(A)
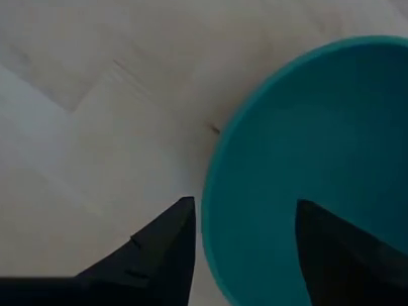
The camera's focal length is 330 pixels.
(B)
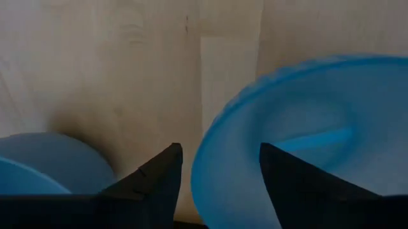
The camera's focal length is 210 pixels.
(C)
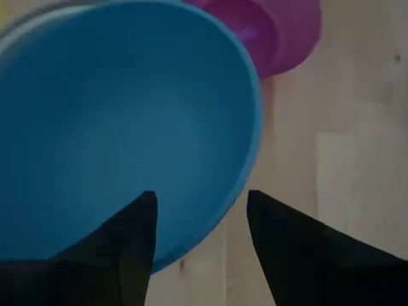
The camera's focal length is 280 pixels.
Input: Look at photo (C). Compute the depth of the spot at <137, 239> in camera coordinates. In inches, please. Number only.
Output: 2.8
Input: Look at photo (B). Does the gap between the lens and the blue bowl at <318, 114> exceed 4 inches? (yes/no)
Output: yes
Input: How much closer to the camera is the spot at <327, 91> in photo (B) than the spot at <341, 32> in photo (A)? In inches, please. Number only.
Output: 2.2
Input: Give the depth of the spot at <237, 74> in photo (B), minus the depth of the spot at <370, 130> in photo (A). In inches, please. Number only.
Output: -1.2
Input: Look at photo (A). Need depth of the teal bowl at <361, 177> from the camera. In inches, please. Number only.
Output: 8.0
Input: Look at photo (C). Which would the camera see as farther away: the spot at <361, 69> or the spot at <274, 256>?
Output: spot at <361, 69>
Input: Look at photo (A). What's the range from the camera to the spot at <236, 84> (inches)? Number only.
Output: 7.9
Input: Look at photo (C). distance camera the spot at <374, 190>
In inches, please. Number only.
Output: 11.1
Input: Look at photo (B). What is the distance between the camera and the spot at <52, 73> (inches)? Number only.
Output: 7.3
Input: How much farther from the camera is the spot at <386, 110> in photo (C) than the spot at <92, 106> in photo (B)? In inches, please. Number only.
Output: 4.1
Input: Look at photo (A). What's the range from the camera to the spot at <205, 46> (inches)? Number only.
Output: 7.6
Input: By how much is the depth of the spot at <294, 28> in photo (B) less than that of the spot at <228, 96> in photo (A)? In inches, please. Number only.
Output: 2.5
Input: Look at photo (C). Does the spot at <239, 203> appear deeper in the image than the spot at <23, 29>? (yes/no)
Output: yes
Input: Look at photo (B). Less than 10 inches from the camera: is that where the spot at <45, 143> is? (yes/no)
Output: yes
